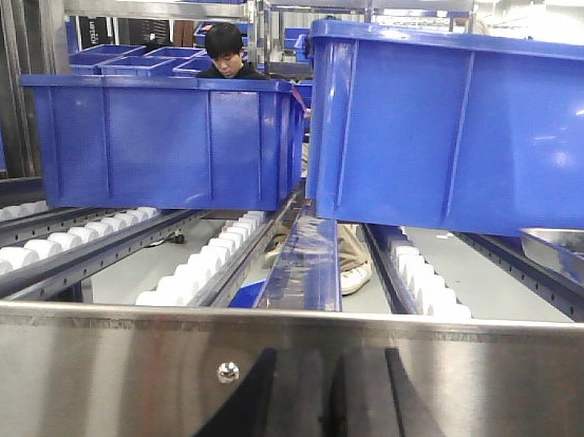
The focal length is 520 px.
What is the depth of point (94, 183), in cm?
71.7
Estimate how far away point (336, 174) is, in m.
0.49
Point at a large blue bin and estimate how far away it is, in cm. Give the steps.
Location: (485, 134)
Opposite edges: (481, 232), (499, 38)
Apparent span = √((499 − 481)² + (232 − 38)²) = 195 px
Actual span ≈ 17.6 cm
Depth = focal length × actual span ÷ apparent span = 520 × 17.6 ÷ 195 = 46.9 cm
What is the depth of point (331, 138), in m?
0.47
